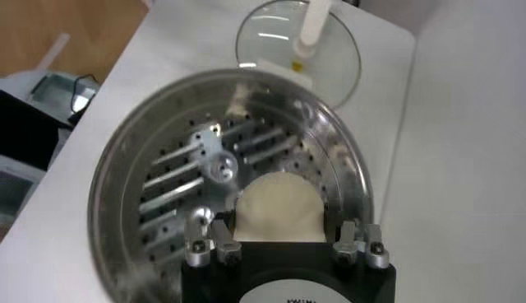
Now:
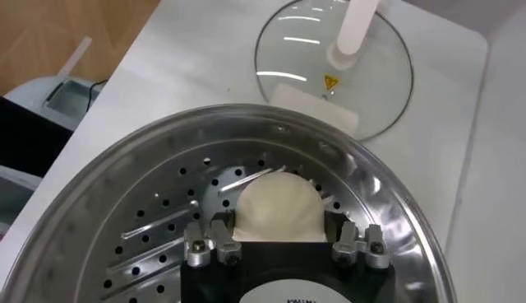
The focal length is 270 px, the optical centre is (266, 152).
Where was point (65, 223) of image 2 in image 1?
[122, 146]
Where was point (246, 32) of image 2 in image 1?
[227, 27]
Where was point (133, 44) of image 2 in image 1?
[134, 37]
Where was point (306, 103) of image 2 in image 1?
[277, 71]
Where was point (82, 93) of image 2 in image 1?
[64, 87]
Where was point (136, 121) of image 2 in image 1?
[140, 99]
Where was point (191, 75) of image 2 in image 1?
[184, 62]
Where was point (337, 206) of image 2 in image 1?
[300, 144]
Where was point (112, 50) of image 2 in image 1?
[91, 47]
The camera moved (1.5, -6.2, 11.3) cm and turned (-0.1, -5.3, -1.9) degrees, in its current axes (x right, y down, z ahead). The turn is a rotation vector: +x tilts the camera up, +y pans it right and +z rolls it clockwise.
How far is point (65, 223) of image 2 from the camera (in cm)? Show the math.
In image 1: (122, 146)
Lens distortion: small
Corrected for the turn = (122, 146) rotated by (0.1, 5.3, 1.9) degrees = (153, 142)
Disparity in x = 153 − 65 = 88 px
Pixels from centre = 153 − 266 = -113 px
Depth = (focal length × move right − pixels from centre × move ahead) / disparity = (270 × 1.5 − (-113) × 11.3) / 88 = (405 − (-1276.9)) / 88 = 1681.9 / 88 = 19.1 cm
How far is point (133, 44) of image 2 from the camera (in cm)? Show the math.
In image 1: (134, 37)
Lens distortion: small
Corrected for the turn = (134, 37) rotated by (0.1, 5.3, 1.9) degrees = (167, 37)
Disparity in x = 167 − 133 = 34 px
Pixels from centre = 167 − 266 = -99 px
Depth = (focal length × move right − pixels from centre × move ahead) / disparity = (270 × 1.5 − (-99) × 11.3) / 34 = (405 − (-1118.7)) / 34 = 1523.7 / 34 = 44.8 cm
